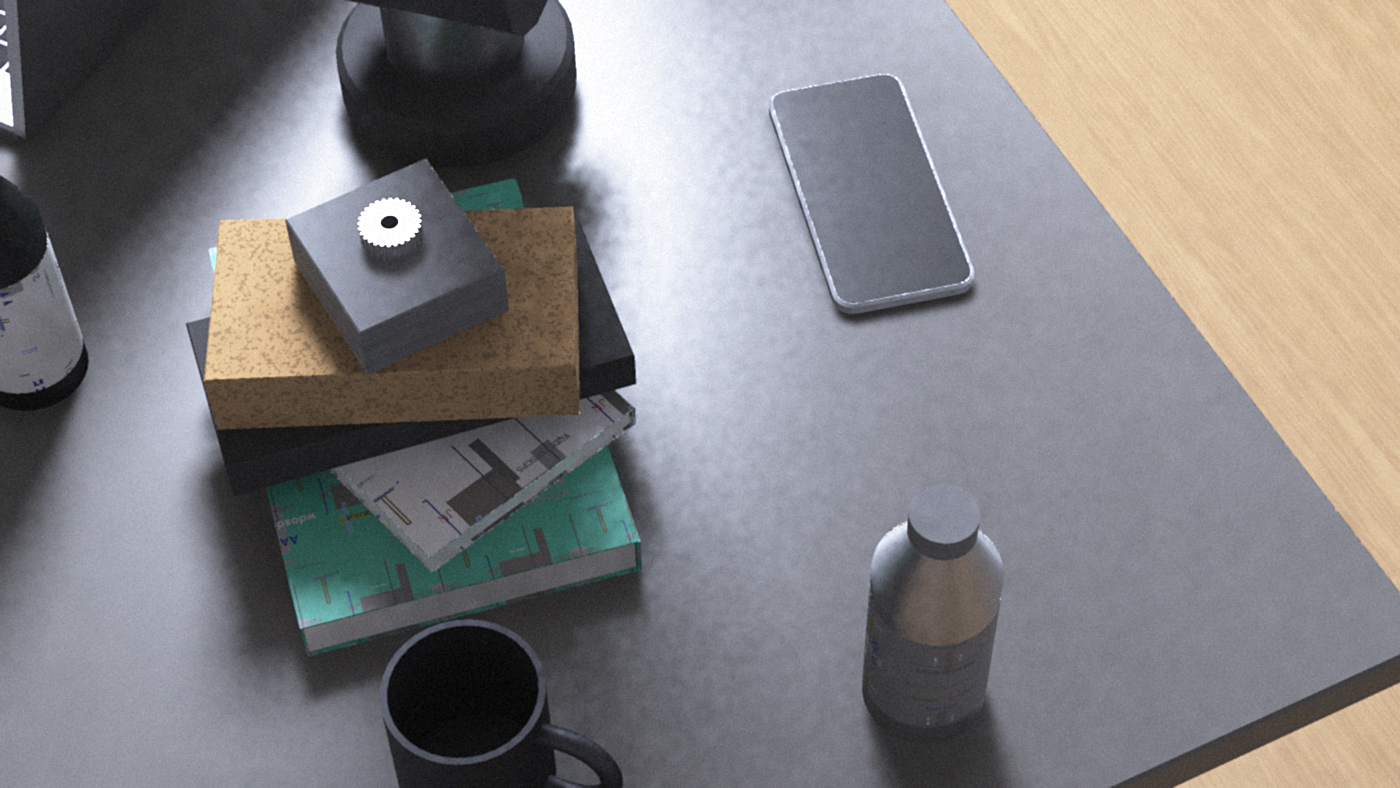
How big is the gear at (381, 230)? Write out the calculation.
Physical size ≈ 2.9 cm
Opposite edges: (359, 233), (421, 225)
Size in the image = √((421 − 359)² + (233 − 225)²) = 63 px
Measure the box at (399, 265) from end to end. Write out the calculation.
Physical size ≈ 8.5 cm
Opposite edges: (362, 186), (435, 343)
Size in the image = √((435 − 362)² + (343 − 186)²) = 173 px
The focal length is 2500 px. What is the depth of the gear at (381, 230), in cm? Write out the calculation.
Distance = focal length × physical size / size in the image = 2500 × 2.9 / 63 = 115.1 cm
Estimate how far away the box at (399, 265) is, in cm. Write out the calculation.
Distance = focal length × physical size / size in the image = 2500 × 8.5 / 173 = 122.8 cm
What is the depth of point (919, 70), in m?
1.399
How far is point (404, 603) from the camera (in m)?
1.170
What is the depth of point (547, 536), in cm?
118.6
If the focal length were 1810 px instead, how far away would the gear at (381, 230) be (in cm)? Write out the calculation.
Distance = focal length × physical size / size in the image = 1810 × 2.9 / 63 = 83.3 cm
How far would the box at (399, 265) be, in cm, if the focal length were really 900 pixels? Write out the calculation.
Distance = focal length × physical size / size in the image = 900 × 8.5 / 173 = 44.2 cm
